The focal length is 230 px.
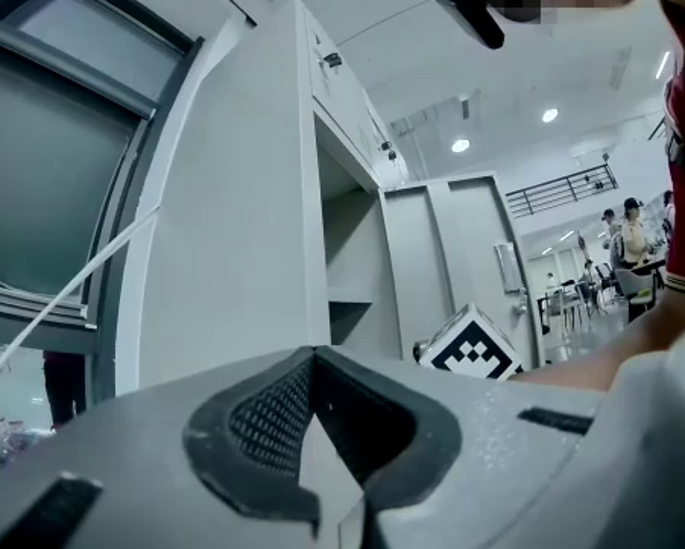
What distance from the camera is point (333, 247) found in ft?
1.715

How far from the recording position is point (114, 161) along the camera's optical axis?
532mm

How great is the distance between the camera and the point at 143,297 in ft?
1.173

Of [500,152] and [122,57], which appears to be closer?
[122,57]

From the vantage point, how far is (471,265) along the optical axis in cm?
42.1

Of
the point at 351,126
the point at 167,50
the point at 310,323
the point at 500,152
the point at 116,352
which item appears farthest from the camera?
the point at 500,152

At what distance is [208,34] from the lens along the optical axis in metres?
0.718

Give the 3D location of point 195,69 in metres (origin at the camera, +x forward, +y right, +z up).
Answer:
(0.614, -0.614, 0.871)

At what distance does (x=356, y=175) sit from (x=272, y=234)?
0.263 m

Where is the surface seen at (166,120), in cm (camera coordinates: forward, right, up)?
(60.4, -67.8, 58.4)

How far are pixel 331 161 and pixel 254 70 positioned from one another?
0.232 metres

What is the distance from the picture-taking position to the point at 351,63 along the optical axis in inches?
53.63

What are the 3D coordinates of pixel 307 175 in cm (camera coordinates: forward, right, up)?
(20.5, -3.2, 9.5)

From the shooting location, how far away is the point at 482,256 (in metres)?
0.420

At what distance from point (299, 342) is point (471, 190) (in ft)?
1.521

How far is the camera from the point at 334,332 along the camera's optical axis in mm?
488

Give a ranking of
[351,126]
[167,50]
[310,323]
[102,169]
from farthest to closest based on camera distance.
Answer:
1. [167,50]
2. [102,169]
3. [351,126]
4. [310,323]

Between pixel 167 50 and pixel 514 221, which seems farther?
pixel 167 50

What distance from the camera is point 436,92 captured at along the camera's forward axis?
1.575m

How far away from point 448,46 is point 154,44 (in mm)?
2101

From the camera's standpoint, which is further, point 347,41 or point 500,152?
point 500,152

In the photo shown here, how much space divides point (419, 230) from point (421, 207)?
0.160 feet

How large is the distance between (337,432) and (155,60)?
5.447 feet
